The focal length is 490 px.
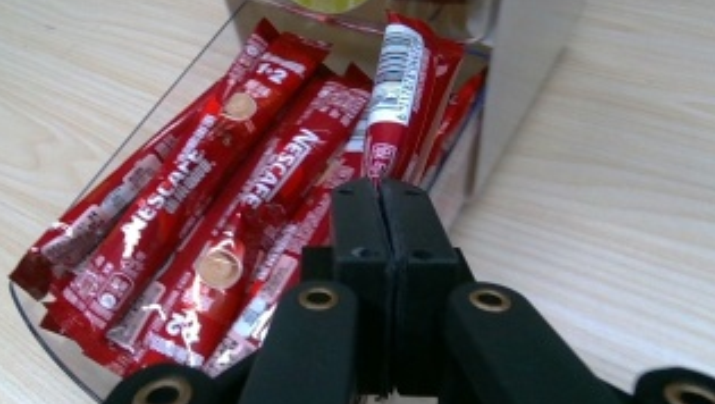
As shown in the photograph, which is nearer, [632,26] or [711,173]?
[711,173]

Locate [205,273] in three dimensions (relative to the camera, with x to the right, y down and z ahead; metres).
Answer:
(-0.053, 0.025, 0.168)

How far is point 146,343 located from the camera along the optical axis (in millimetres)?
164

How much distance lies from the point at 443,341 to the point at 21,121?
1.128ft

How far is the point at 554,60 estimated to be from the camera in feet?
0.889

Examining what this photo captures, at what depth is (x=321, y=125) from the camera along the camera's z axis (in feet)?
0.634

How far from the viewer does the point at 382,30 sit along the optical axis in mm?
171

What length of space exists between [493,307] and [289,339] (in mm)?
29

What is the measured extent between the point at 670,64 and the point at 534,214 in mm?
137

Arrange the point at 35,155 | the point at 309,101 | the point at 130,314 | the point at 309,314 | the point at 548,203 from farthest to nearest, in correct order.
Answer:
the point at 35,155, the point at 548,203, the point at 309,101, the point at 130,314, the point at 309,314

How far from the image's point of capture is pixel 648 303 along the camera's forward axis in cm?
21.2

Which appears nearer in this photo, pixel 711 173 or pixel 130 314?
pixel 130 314

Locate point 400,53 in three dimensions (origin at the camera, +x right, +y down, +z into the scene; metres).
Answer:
(0.011, -0.040, 0.132)

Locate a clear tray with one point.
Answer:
(51, 346)

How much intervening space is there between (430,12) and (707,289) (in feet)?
0.539

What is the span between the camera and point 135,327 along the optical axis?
0.168 meters

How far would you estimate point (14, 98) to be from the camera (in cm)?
32.8

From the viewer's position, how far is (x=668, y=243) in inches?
8.93
